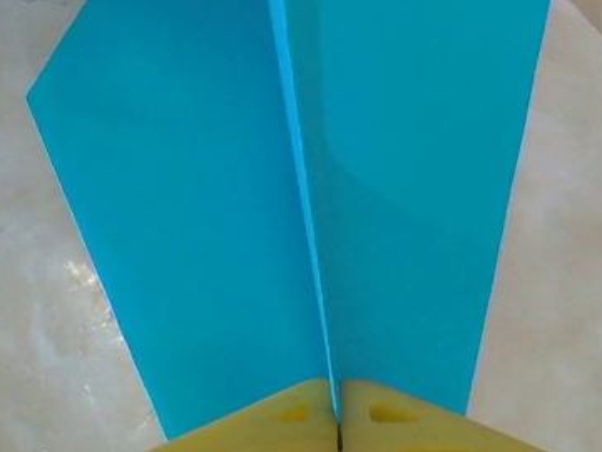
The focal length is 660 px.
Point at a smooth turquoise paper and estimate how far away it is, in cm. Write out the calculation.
Location: (281, 101)
Endpoints: (53, 54), (517, 149)
Size in the image = √((517 − 53)² + (149 − 54)²) = 474 px
Physical size ≈ 9.9 cm
Depth = focal length × physical size ÷ size in the image = 660 × 9.9 ÷ 474 = 13.8 cm
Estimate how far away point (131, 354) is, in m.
0.11
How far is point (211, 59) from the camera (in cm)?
13.6
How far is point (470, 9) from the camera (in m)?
0.15
